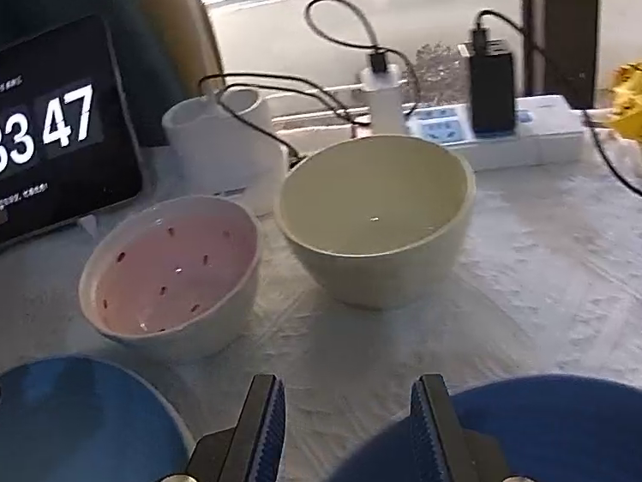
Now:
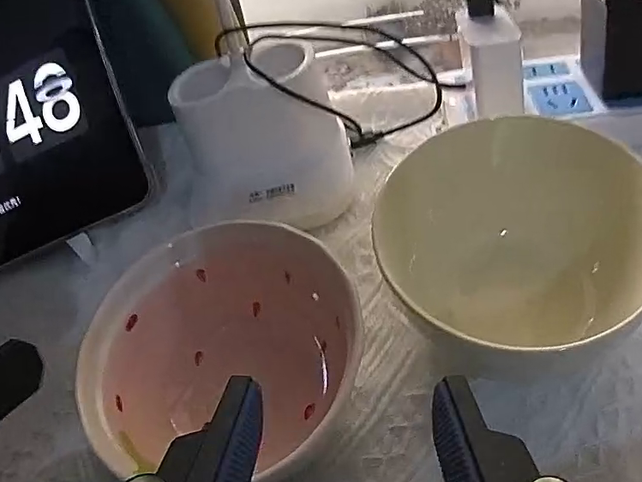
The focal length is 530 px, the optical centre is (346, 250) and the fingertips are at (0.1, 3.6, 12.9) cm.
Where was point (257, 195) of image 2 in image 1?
[218, 194]
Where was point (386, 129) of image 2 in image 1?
[315, 153]
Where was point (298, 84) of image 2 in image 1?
[253, 117]
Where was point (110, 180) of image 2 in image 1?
[115, 178]
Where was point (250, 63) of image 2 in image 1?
[220, 101]
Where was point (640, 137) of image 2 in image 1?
[505, 161]
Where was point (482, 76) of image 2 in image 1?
[374, 114]
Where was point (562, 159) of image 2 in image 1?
[415, 165]
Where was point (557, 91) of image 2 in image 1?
[441, 127]
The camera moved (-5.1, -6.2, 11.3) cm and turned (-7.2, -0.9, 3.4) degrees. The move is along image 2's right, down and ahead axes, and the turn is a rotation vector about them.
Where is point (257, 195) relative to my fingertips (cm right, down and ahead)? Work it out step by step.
Match in image 1: (218, 194)
Lens distortion: small
With the camera's turn undone = (218, 194) rotated by (7.2, 0.9, -3.4) degrees = (219, 133)
Shift in y = 133 - 195 = -62 px
Pixels from centre = 133 - 250 = -117 px
Depth = (focal length · move down - pixels from centre · move ahead) / shift = (530 · (-6.2) - (-117) · 11.3) / (-62) = (-3286 - (-1322.1)) / (-62) = -1963.9 / (-62) = 31.7 cm
Right of the camera = (x - centre x) · depth / focal length = (257 - 346) · 31.7 / 530 = -5.3 cm
Down from the camera = (y - centre y) · depth / focal length = (195 - 250) · 31.7 / 530 = -3.3 cm
From the fingertips = (right, down, depth) - fingertips = (-5.3, -3.3, 31.7) - (0.1, 3.6, 12.9) = (-5.4, -6.9, 18.8) cm
Would the fingertips close on that exact spot? no
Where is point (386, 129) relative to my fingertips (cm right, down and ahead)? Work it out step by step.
Match in image 1: (315, 153)
Lens distortion: small
With the camera's turn undone = (315, 153) rotated by (7.2, 0.9, -3.4) degrees = (315, 84)
Shift in x = 315 - 386 = -71 px
Pixels from centre = 315 - 346 = -31 px
Depth = (focal length · move right - pixels from centre · move ahead) / shift = (530 · (-5.1) - (-31) · 11.3) / (-71) = (-2703 - (-350.3)) / (-71) = -2352.7 / (-71) = 33.1 cm
Right of the camera = (x - centre x) · depth / focal length = (386 - 346) · 33.1 / 530 = 2.5 cm
Down from the camera = (y - centre y) · depth / focal length = (129 - 250) · 33.1 / 530 = -7.6 cm
From the fingertips = (right, down, depth) - fingertips = (2.5, -7.6, 33.1) - (0.1, 3.6, 12.9) = (2.4, -11.2, 20.2) cm
Would the fingertips close on that exact spot? no
